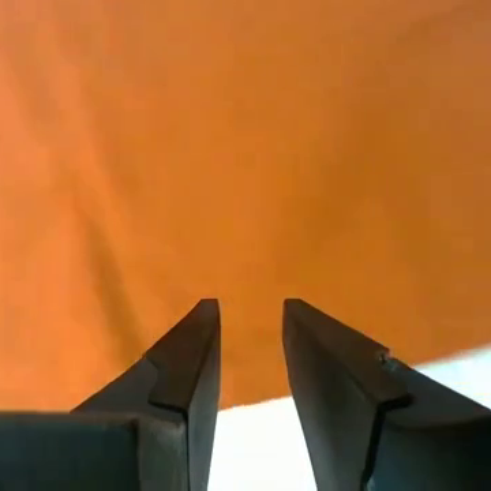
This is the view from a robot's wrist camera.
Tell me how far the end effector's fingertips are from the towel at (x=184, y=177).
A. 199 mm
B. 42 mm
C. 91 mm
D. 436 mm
C
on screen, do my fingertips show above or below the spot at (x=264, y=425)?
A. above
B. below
A
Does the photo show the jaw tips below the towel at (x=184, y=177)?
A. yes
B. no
A
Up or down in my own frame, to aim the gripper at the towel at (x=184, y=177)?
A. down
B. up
B
